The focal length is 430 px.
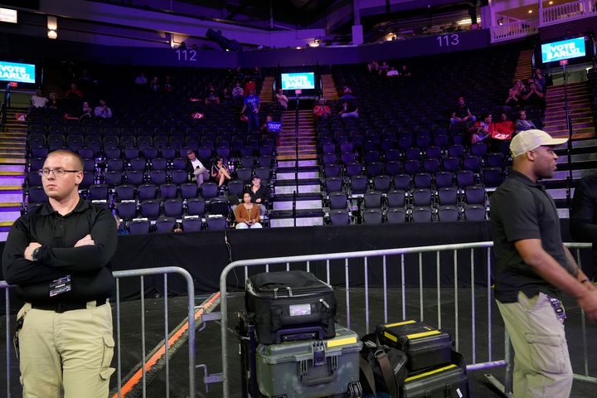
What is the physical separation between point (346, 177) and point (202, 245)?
5792mm

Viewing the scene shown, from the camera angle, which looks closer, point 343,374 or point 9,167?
point 343,374

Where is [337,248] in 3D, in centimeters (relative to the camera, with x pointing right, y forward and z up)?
(70, 779, -90)

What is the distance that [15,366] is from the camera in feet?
15.0

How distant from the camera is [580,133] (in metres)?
13.3

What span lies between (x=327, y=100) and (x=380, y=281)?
44.6 feet

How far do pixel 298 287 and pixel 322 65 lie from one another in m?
22.7

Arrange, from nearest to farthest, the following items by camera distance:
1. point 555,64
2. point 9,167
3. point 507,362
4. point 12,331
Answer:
point 507,362
point 12,331
point 9,167
point 555,64

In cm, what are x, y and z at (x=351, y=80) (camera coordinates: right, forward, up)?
(266, 2155, 597)

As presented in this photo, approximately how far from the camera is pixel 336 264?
25.8 ft

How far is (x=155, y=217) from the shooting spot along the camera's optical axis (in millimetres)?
9859

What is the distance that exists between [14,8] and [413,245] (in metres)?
22.1

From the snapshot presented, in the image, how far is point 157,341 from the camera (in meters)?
5.23

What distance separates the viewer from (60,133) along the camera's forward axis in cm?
1353

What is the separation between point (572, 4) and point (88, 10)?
2422cm

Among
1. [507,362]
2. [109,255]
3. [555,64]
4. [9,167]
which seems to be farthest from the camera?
[555,64]

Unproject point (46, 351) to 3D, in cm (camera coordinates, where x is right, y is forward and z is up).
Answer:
(-142, 240, -86)

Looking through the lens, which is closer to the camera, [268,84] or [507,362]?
[507,362]

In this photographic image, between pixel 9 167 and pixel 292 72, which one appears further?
pixel 292 72

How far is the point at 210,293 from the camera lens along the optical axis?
7.68 m

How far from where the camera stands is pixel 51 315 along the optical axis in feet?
7.86

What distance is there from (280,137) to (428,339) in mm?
13716

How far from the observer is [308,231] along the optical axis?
777 cm
